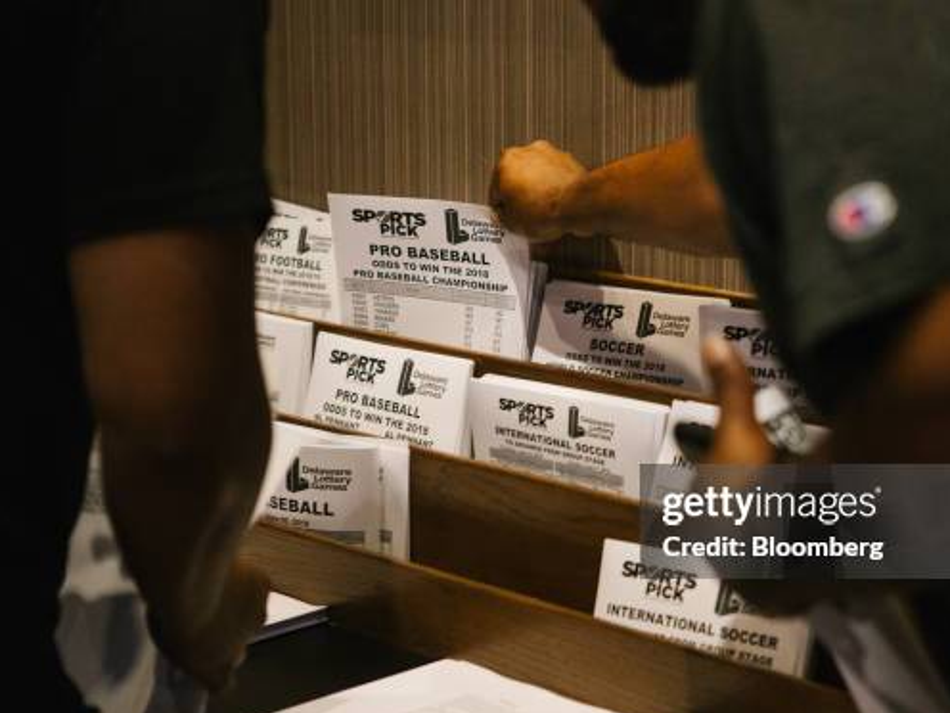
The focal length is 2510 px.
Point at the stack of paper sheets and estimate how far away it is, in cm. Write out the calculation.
Pixel: (433, 273)
Endpoints: (334, 232), (529, 311)
Size in pixels = √((529 - 334)² + (311 - 232)²) = 210 px
Actual size ≈ 22.5 cm
Depth = focal length × actual size / size in pixels = 2510 × 22.5 / 210 = 268.9 cm
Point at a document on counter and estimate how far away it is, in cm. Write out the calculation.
Pixel: (696, 612)
Endpoints: (600, 574), (809, 656)
Size in pixels = √((809 - 600)² + (656 - 574)²) = 225 px
Actual size ≈ 20.0 cm
Depth = focal length × actual size / size in pixels = 2510 × 20.0 / 225 = 223.1 cm
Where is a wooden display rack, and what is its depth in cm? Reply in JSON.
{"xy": [544, 595], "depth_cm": 242.9}
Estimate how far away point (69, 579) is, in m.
1.81
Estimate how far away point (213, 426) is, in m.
1.74
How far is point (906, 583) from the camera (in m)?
1.64
